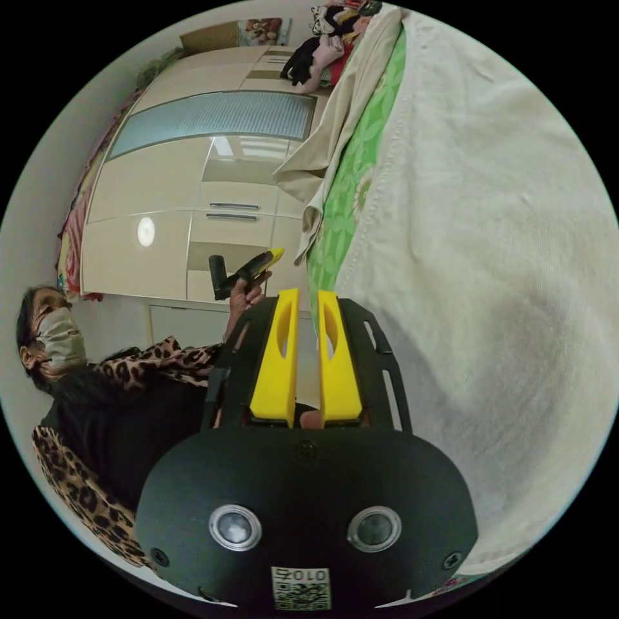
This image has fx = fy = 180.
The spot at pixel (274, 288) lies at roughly 106.2cm from the camera.
